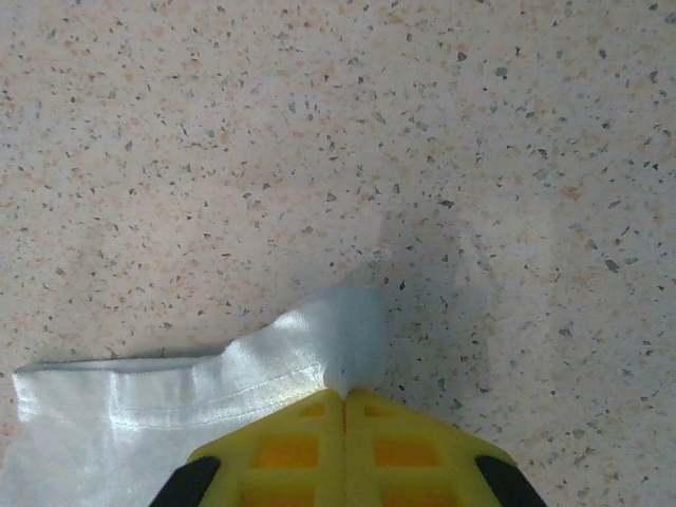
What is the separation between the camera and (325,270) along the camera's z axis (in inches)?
5.98

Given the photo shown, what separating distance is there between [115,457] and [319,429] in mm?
144

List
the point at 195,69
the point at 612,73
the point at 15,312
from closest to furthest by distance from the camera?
the point at 612,73 < the point at 195,69 < the point at 15,312

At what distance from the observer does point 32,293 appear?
175 mm

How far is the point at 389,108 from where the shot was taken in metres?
0.14

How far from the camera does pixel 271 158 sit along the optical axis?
15.3 cm

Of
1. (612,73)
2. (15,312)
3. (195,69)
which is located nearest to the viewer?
(612,73)

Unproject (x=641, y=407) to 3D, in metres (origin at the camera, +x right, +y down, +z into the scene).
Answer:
(0.101, 0.050, 0.136)

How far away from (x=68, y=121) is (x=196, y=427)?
0.439ft

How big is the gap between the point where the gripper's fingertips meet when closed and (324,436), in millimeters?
24

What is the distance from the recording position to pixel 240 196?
0.512 ft

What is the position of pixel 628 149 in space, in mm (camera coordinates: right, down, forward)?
(94, -35, 132)

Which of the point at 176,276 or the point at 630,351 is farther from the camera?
the point at 176,276

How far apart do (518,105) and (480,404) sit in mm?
103

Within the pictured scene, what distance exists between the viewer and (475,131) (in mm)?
140

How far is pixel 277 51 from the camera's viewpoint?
15.0 centimetres

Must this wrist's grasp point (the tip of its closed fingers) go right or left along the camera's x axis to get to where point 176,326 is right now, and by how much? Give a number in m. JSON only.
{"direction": "left", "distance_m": 0.066}

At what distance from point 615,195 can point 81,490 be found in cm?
23.7

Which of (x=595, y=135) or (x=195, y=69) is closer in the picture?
(x=595, y=135)

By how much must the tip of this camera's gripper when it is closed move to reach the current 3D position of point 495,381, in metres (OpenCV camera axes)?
(0.053, 0.009, 0.051)

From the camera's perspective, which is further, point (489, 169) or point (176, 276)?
point (176, 276)

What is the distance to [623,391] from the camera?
137mm

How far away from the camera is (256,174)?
154 millimetres

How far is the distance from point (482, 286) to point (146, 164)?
13.5 cm

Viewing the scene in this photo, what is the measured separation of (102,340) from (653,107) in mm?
218

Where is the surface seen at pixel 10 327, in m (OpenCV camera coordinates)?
(-0.143, 0.030, 0.178)

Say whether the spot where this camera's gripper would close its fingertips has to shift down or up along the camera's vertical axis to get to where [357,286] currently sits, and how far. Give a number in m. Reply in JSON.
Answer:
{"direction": "up", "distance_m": 0.024}
